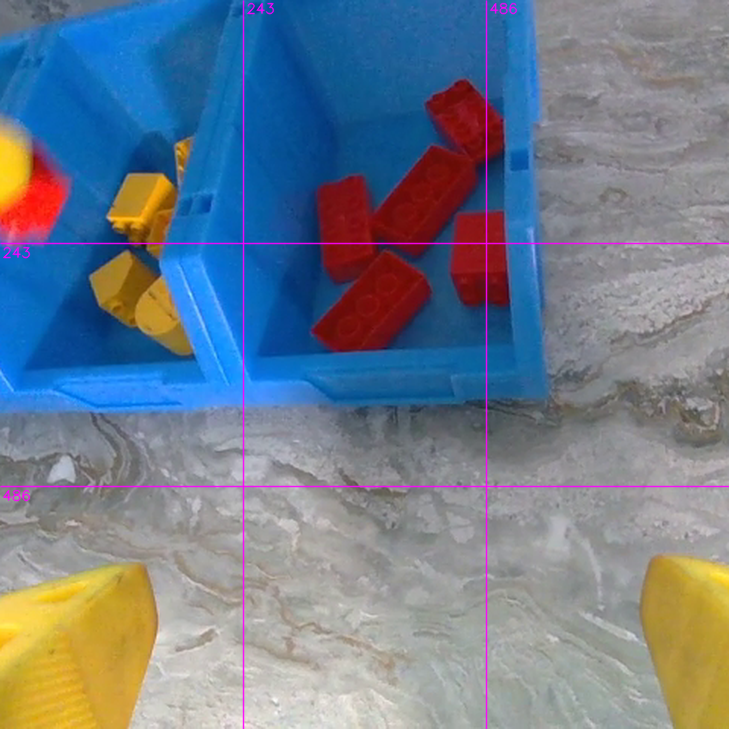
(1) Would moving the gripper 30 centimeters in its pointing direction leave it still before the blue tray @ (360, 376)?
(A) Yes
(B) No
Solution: (B)
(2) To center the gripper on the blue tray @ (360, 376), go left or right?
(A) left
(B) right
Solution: (A)
